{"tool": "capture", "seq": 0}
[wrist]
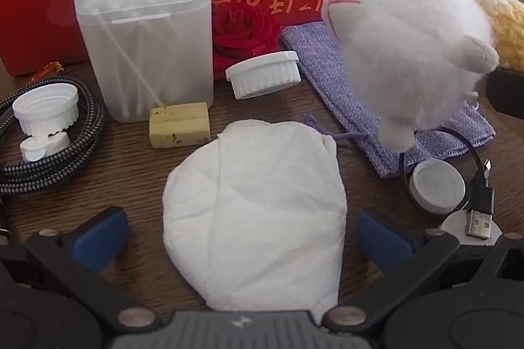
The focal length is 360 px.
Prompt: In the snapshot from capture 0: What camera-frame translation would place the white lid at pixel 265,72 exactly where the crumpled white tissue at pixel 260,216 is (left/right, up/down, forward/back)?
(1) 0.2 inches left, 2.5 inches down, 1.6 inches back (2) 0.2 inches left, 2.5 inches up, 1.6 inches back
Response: 1

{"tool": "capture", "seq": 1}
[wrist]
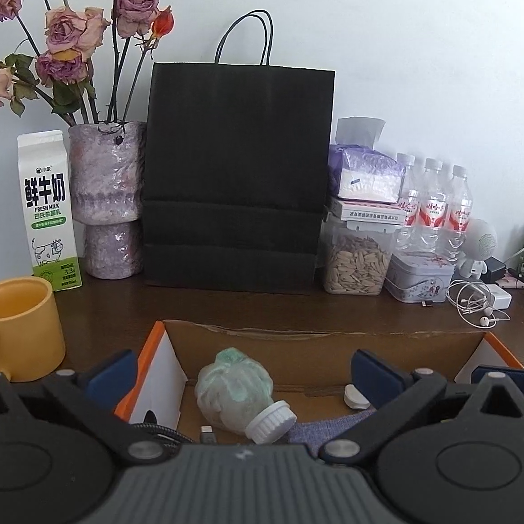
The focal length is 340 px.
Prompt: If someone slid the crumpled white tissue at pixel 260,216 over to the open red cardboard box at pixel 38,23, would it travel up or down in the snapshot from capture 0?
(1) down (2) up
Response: 2

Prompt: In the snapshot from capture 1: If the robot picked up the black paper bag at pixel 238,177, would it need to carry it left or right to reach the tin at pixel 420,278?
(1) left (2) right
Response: 2

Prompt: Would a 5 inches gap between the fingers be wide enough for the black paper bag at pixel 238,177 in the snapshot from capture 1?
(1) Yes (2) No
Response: 2

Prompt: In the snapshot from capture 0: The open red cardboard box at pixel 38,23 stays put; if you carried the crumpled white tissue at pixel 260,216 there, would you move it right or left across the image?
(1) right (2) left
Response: 2

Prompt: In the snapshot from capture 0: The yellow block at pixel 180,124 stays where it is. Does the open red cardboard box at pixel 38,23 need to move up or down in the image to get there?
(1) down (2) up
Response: 1

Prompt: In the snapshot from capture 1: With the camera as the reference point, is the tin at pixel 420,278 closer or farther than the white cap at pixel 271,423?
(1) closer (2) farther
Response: 2

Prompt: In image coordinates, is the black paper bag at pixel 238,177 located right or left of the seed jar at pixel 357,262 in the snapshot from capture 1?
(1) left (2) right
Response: 1

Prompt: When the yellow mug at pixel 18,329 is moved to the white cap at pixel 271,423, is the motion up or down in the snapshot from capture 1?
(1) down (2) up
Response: 1

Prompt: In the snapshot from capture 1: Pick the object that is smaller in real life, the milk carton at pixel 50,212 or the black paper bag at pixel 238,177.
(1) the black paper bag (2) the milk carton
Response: 2

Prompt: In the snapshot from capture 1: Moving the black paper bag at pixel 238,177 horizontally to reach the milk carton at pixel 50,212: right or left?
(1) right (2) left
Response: 2

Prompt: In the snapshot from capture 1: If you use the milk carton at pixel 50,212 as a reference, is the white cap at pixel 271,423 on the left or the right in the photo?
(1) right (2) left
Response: 1

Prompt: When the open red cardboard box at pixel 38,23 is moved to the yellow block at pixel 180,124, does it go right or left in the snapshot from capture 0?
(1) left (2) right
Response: 2

